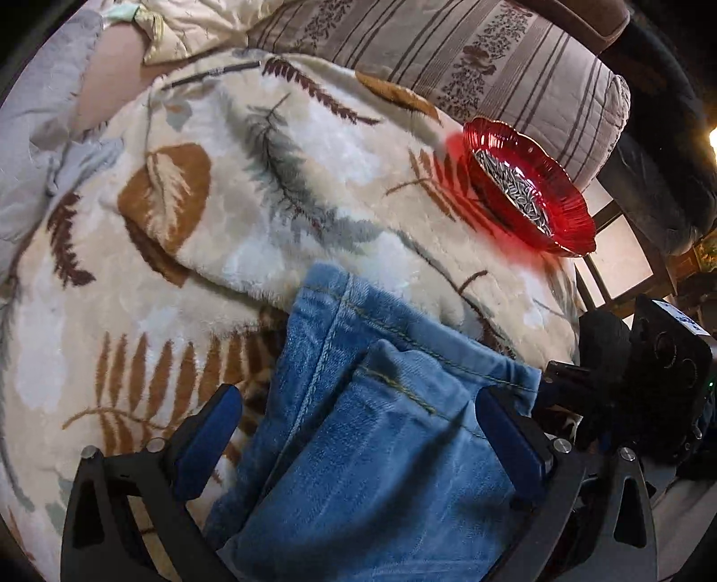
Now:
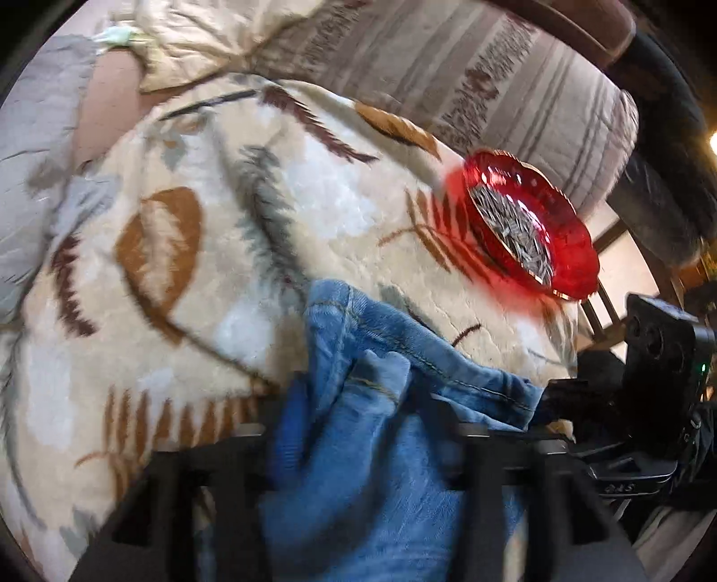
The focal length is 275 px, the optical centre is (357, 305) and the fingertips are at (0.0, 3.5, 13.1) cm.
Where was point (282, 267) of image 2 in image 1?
[294, 200]
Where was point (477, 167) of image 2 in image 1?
[476, 133]
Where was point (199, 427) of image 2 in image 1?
[202, 368]
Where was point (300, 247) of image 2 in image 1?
[311, 181]
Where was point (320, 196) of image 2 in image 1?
[327, 150]
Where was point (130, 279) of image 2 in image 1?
[136, 223]
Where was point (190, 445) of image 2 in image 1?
[190, 389]
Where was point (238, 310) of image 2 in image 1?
[247, 242]
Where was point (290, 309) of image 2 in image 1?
[302, 233]
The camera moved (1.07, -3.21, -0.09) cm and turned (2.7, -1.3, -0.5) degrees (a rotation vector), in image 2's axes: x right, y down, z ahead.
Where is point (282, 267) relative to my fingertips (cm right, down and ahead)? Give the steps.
In image 1: (294, 200)
Lens distortion: too large to triangulate
Depth by eye: about 16.9 cm
Right of the camera = (x - centre x) * depth / focal length = (282 - 357) * 16.9 / 275 = -4.6 cm
Down from the camera = (y - centre y) * depth / focal length = (267 - 305) * 16.9 / 275 = -2.3 cm
Offset = (right, down, depth) - fingertips = (-4.6, -2.3, 16.9) - (0.0, 3.5, 13.1) = (-4.6, -5.8, 3.8) cm
Between the fingers? no
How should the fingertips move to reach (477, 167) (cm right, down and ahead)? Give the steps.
In image 1: (476, 133)
Lens distortion: too large to triangulate
Depth by eye: about 26.0 cm
Right of the camera: about 13.6 cm
Down from the camera: about -15.7 cm
Offset = (right, down, depth) - fingertips = (13.6, -15.7, 26.0) - (0.0, 3.5, 13.1) = (13.6, -19.2, 12.9) cm
Between the fingers? no
